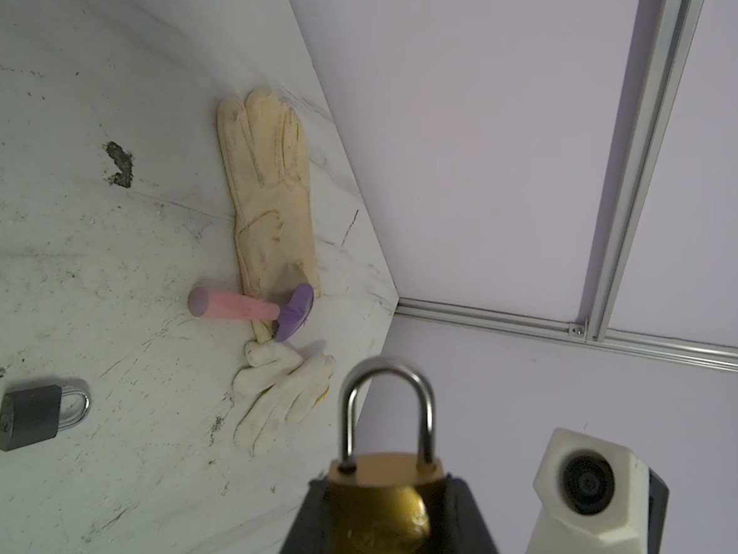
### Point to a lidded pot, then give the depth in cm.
This image doesn't seem to have a lidded pot in it.

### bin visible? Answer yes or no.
No

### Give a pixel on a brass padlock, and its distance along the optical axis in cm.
(380, 540), 7.7 centimetres

